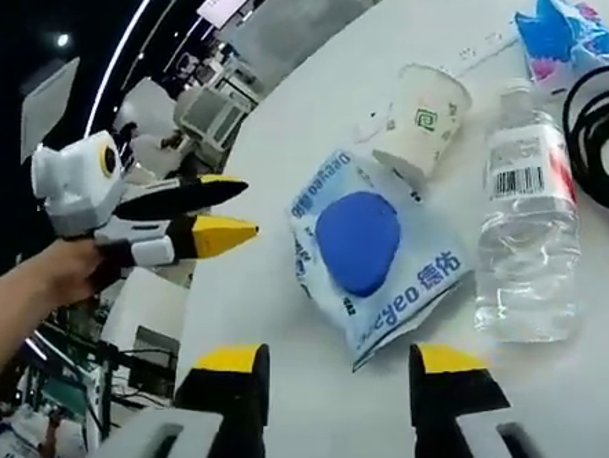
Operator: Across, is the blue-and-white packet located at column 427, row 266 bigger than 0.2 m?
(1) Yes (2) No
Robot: 2
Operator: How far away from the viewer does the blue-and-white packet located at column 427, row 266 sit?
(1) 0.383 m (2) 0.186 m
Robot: 2
